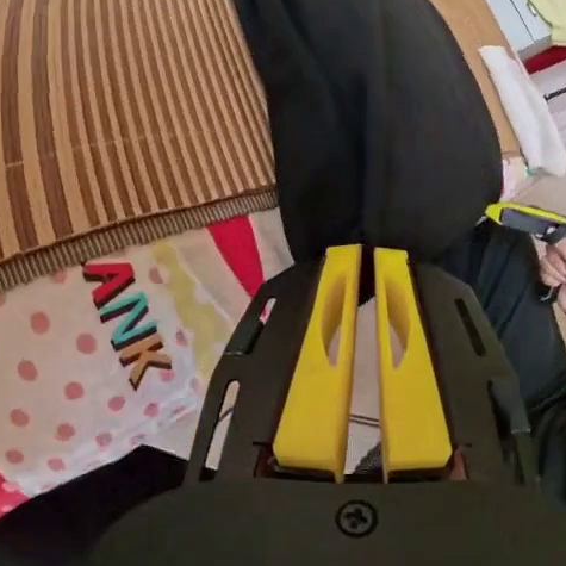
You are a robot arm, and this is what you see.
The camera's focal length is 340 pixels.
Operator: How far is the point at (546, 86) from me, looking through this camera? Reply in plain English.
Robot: About 1.819 meters from the camera.
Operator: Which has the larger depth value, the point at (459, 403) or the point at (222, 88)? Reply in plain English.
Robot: It would be the point at (222, 88).
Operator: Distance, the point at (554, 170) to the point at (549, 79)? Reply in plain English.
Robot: Around 2.128 meters, point to point.
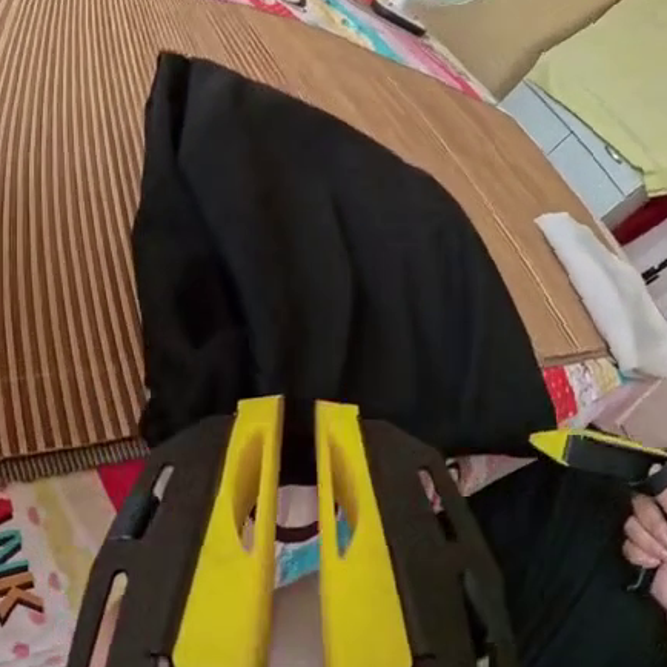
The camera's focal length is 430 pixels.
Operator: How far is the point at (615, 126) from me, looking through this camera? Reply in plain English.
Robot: About 2.012 meters from the camera.
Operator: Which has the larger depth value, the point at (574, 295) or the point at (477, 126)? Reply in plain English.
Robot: It would be the point at (477, 126).
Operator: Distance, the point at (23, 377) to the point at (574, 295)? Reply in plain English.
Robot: Around 0.876 meters, point to point.
